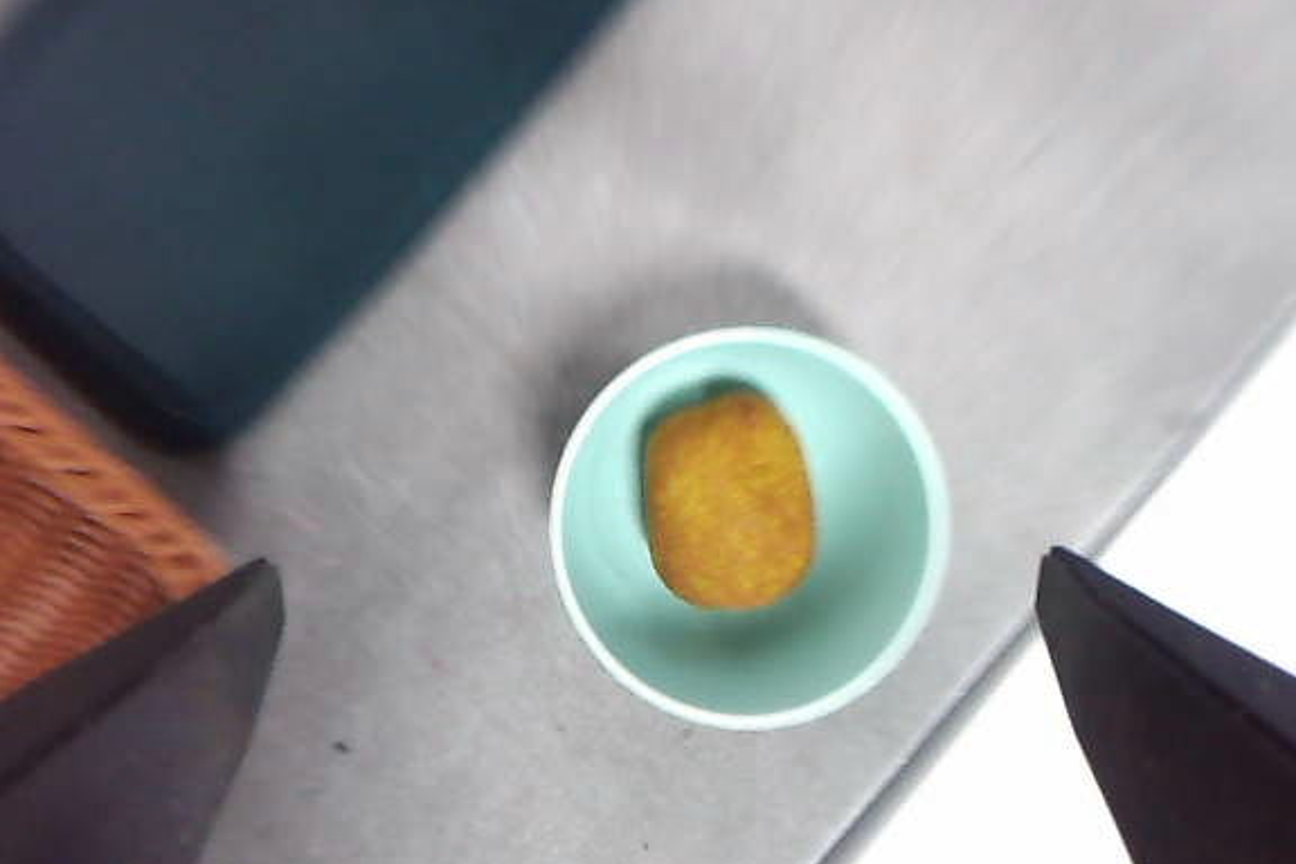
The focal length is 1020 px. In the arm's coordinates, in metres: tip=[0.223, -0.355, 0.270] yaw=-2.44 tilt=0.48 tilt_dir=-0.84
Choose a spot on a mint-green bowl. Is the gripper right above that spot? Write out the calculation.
Mint-green bowl: at (775, 667)
Going straight down, the gripper lands at: (683, 507)
Gap right in the image ≈ 0.029 m
Gap up in the image ≈ -0.052 m
Image right, in the arm's axes = (cos(yaw), sin(yaw)) = (cos(-2.44), sin(-2.44)) = (-0.764, -0.645)
Image up, in the arm's axes = (-sin(yaw), cos(yaw)) = (0.645, -0.764)
Move = gap right × image right + gap up × image up = 0.029 × (-0.764, -0.645) + (-0.052) × (0.645, -0.764) = (-0.056, 0.021) m
Goal = tip + move = (0.223, -0.355) + (-0.056, 0.021) = (0.167, -0.334) m
Length of the move = √((-0.056)² + 0.021²) = 0.060 m
Lined up (within 0.02 m)? 0.060 ≥ 0.02, so no
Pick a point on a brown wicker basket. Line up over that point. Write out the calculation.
Brown wicker basket: at (55, 550)
Going straight down, the gripper lands at: (683, 507)
Gap right in the image ≈ -0.218 m
Gap up in the image ≈ -0.013 m
Image right, in the arm's axes = (cos(yaw), sin(yaw)) = (cos(-2.44), sin(-2.44)) = (-0.764, -0.645)
Image up, in the arm's axes = (-sin(yaw), cos(yaw)) = (0.645, -0.764)
Move = gap right × image right + gap up × image up = -0.218 × (-0.764, -0.645) + (-0.013) × (0.645, -0.764) = (0.158, 0.151) m
Goal = tip + move = (0.223, -0.355) + (0.158, 0.151) = (0.381, -0.204) m
Length of the move = √(0.158² + 0.151²) = 0.219 m
Lined up before moving (within 0.02 m)? 0.219 ≥ 0.02, so no
